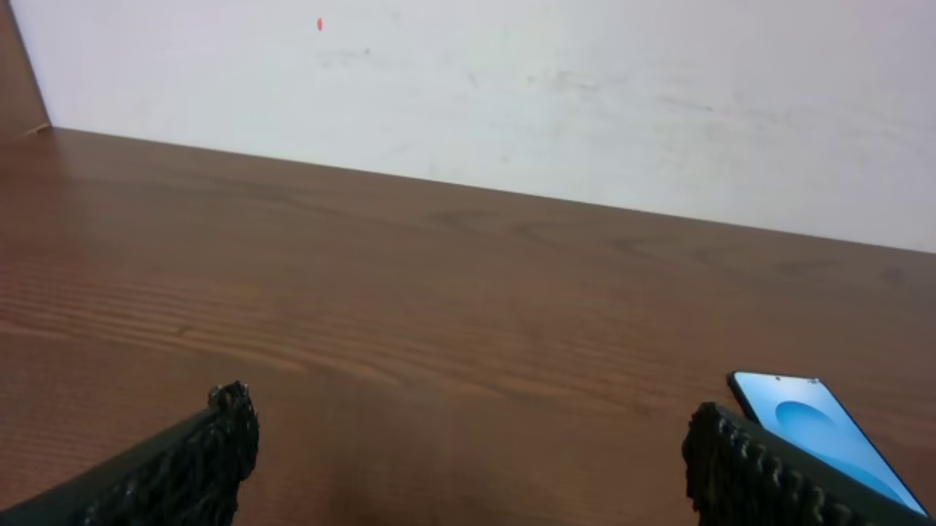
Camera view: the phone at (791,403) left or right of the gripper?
right
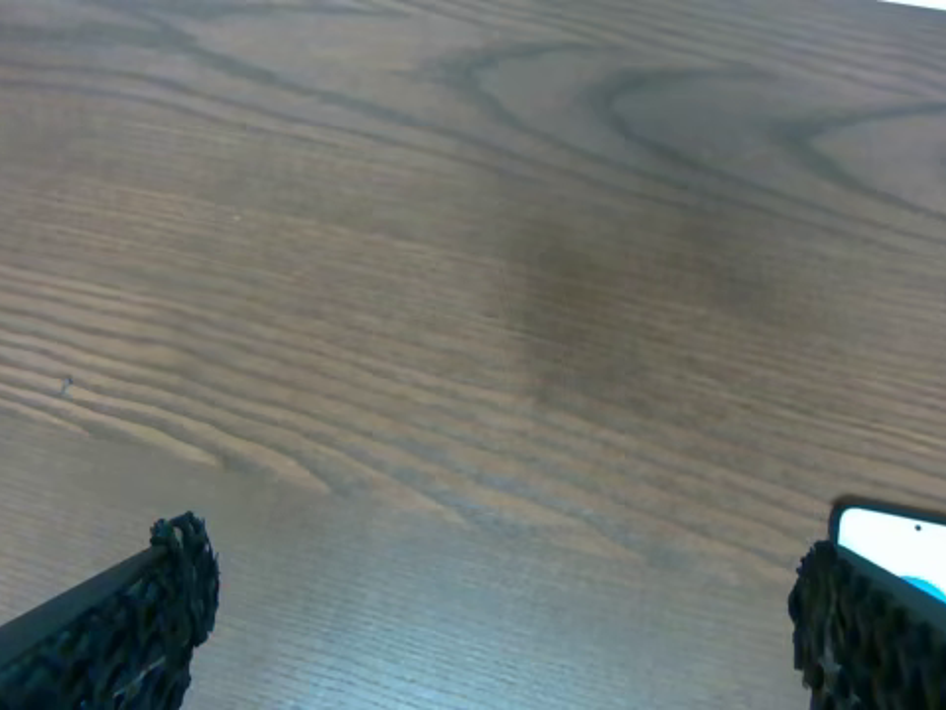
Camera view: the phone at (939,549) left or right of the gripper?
right
